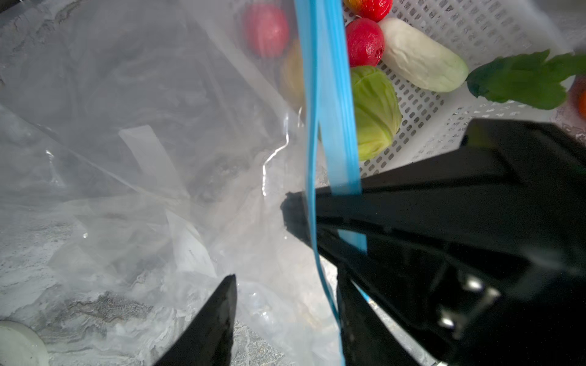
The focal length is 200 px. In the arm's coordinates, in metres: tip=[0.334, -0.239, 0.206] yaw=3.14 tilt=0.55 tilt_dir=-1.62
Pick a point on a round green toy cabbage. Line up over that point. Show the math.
Round green toy cabbage: at (377, 113)
Spot straight below the gripper: (282, 222)
Offset right in the image ≈ 0.096 m
Offset up in the image ≈ 0.113 m
Image right, in the arm's axes = (cos(yaw), sin(yaw)) = (cos(3.14), sin(3.14)) = (-1.000, 0.002)
Image up, in the arm's axes = (-sin(yaw), cos(yaw)) = (-0.002, -1.000)
Move = offset right * image right + offset up * image up = 0.096 * (-1.000, 0.002) + 0.113 * (-0.002, -1.000) = (-0.096, -0.113) m
New position = tip + move = (0.334, -0.239) + (-0.096, -0.113) = (0.238, -0.352) m
Length of the move = sqrt((-0.096)^2 + (-0.113)^2) = 0.148 m
Lined up already (within 0.02 m)? 0.148 >= 0.02, so no
